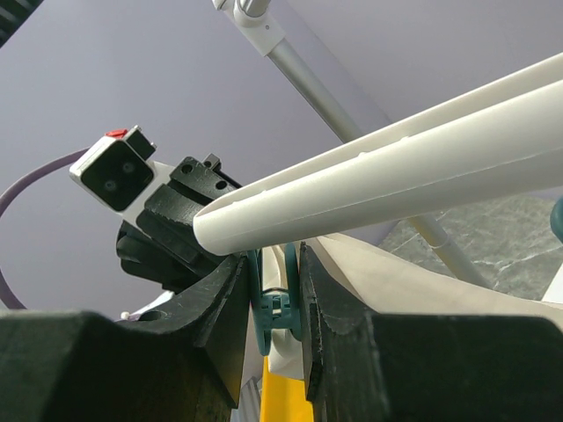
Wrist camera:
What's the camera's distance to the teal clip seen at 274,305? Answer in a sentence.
From the viewpoint of this photo, the teal clip seen at 274,305 is 13.5 cm away.
